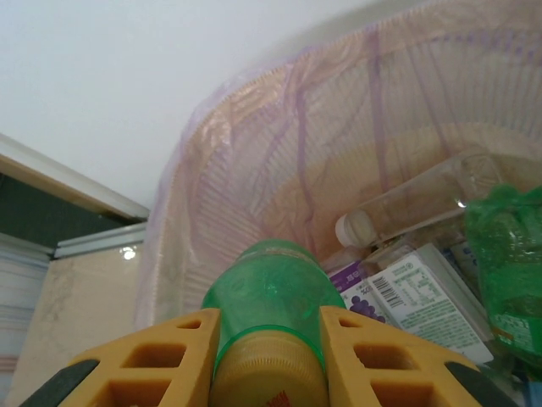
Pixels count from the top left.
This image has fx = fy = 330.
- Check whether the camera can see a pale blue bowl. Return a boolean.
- false
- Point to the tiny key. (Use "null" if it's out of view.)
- null
- How far away does the bin near (254, 161) sit from the point where this was shot in inches? (Use "null" if it's out of view.)
- 9.9 inches
